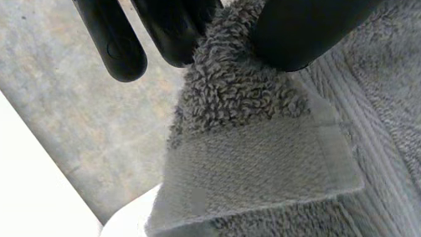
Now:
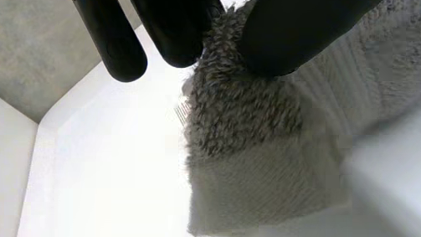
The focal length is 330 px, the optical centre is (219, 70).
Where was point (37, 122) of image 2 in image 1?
[102, 223]
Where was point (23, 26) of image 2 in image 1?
[116, 131]
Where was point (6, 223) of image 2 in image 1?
out of view
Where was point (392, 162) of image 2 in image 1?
out of view
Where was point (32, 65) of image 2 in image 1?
[113, 167]
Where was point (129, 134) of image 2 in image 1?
out of view
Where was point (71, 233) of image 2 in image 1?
out of view
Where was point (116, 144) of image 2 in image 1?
out of view
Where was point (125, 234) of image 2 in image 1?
out of view
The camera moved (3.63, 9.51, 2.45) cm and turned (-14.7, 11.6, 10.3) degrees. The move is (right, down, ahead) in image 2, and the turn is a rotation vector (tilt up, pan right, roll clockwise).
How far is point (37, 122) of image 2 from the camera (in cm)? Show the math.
Match in image 1: (102, 223)
Lens distortion: small
Without the rotation = (102, 223) rotated by (14.7, -11.6, -10.3) degrees = (58, 161)
Disparity in y = 161 − 122 = 39 px
Pixels from centre = 161 − 70 = 91 px
Depth = (focal length × move down − pixels from centre × move ahead) ÷ disparity = (330 × 9.51 − 91 × 2.45) ÷ 39 = (3138.3 − 222.95) ÷ 39 = 2915.35 ÷ 39 = 74.8 cm
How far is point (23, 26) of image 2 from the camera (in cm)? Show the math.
Match in image 1: (116, 131)
Lens distortion: small
Without the rotation = (116, 131) rotated by (14.7, -11.6, -10.3) degrees = (46, 72)
Disparity in y = 72 − 26 = 46 px
Pixels from centre = 72 − 70 = 2 px
Depth = (focal length × move down − pixels from centre × move ahead) ÷ disparity = (330 × 9.51 − 2 × 2.45) ÷ 46 = (3138.3 − 4.9) ÷ 46 = 3133.4 ÷ 46 = 68.1 cm
